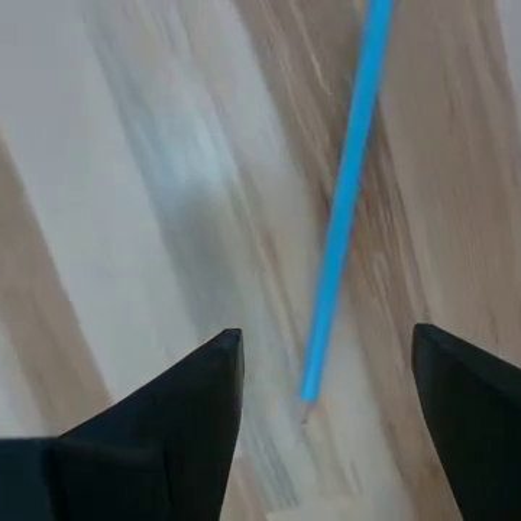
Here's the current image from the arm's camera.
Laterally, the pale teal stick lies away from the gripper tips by two centimetres to the right.
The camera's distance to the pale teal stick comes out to fifteen centimetres.
